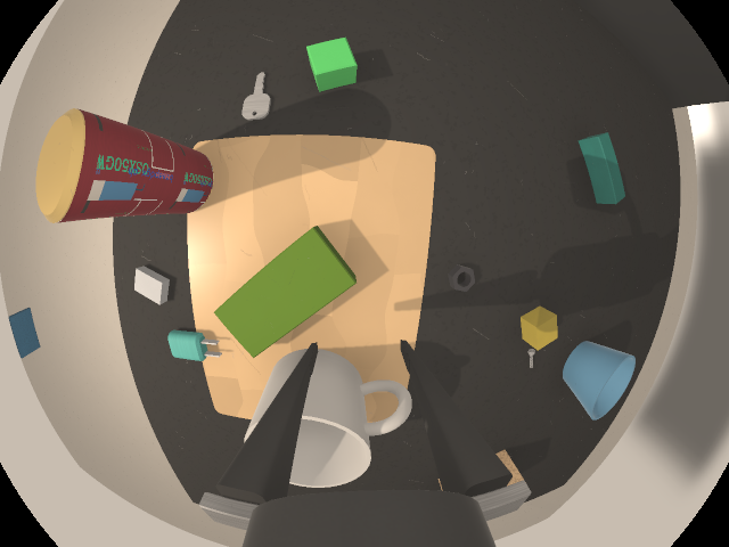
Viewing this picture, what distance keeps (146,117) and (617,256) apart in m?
0.57

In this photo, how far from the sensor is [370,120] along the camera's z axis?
0.17 metres

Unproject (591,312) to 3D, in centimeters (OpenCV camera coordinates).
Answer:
(28.9, 5.0, 23.1)

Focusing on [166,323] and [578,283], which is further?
[578,283]

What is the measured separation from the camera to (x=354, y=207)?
0.614 feet

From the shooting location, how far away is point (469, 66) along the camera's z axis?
6.46 inches

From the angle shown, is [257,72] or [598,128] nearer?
[257,72]

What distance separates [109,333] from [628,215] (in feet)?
7.02

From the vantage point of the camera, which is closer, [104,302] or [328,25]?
[328,25]

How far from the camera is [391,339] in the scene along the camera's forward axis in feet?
0.70

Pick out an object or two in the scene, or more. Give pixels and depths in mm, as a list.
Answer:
- can [117,173]: 72 mm
- charger [190,345]: 185 mm
- nut [467,279]: 202 mm
- cube [539,327]: 194 mm
- mug [337,407]: 147 mm
- block [286,292]: 171 mm

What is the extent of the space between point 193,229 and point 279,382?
143 mm

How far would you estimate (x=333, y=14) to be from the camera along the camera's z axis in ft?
0.47

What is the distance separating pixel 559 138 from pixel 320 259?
0.27 metres

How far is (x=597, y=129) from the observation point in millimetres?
180

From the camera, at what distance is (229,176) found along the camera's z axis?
0.569 ft

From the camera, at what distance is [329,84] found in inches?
6.16

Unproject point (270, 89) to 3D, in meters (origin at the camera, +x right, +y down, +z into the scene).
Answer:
(-0.076, -0.150, 0.160)
